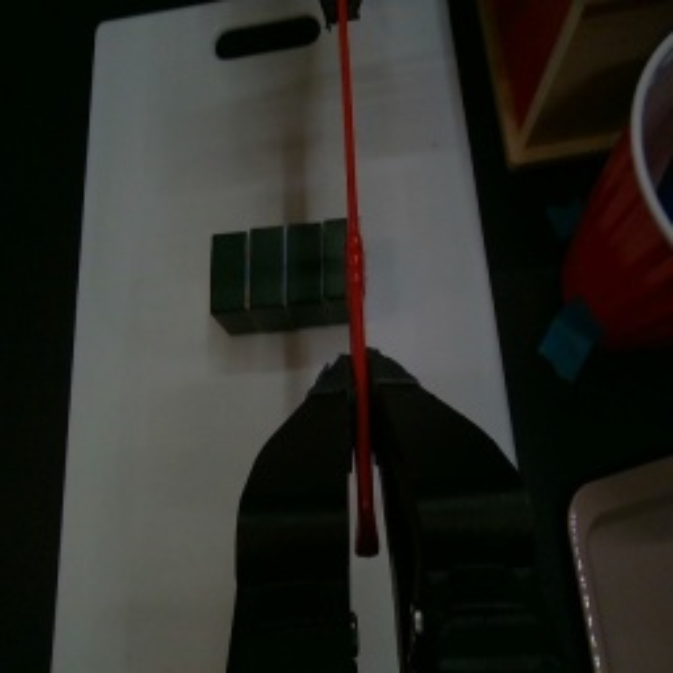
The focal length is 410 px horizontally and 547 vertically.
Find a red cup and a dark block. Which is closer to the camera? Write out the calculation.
Red cup: pixel (621, 256), depth ≈ 18.1 cm
Dark block: pixel (227, 253), depth ≈ 23.1 cm
Compare the depths: 18.1 < 23.1
Closer to the camera: red cup
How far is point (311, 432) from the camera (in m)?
0.093
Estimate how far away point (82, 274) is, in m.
0.265
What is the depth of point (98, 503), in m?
0.240
